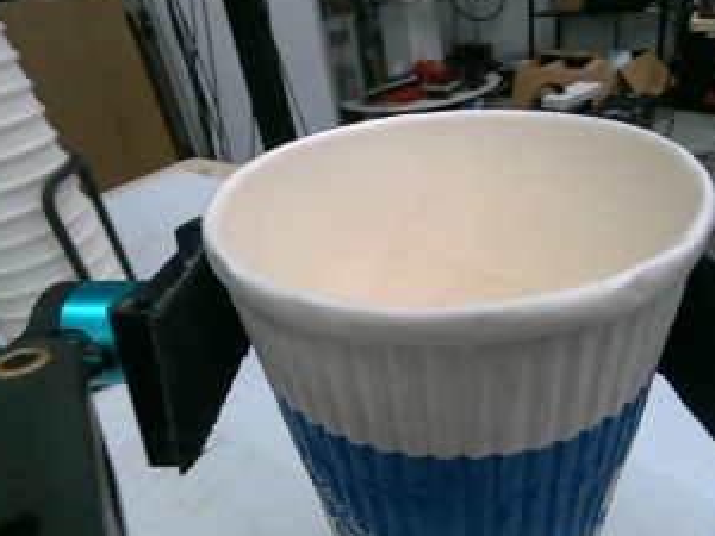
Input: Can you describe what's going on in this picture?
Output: A black gripper is around a white paper cup with a blue band, above a pale work surface. A stack of white ribbed cups stands at the left. Behind them is a cluttered room with cables, an open cardboard box and a table holding some red items.
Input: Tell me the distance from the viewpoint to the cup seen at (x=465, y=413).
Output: about 0.058 meters
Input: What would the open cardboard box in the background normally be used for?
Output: Storing or shipping things.
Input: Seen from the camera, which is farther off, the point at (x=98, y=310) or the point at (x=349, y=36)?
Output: the point at (x=349, y=36)
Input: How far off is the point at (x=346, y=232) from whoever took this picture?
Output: about 0.098 meters
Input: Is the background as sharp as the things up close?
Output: No, the background looks softer and blurrier than the nearby objects.
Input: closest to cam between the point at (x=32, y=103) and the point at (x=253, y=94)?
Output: the point at (x=32, y=103)
